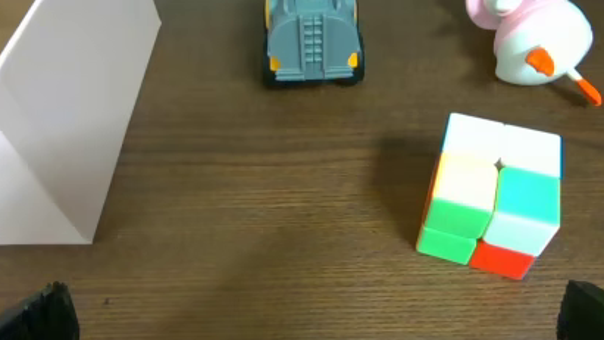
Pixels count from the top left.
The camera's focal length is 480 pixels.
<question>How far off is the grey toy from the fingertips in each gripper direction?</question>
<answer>Right by 0.4 cm, up by 0.3 cm, forward by 19.1 cm</answer>
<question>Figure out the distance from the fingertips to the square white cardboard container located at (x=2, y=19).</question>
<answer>36.8 cm</answer>
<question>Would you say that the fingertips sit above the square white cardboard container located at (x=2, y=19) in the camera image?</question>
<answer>No</answer>
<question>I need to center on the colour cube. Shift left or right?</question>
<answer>Right</answer>
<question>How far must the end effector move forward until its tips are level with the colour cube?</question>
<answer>9.5 cm</answer>
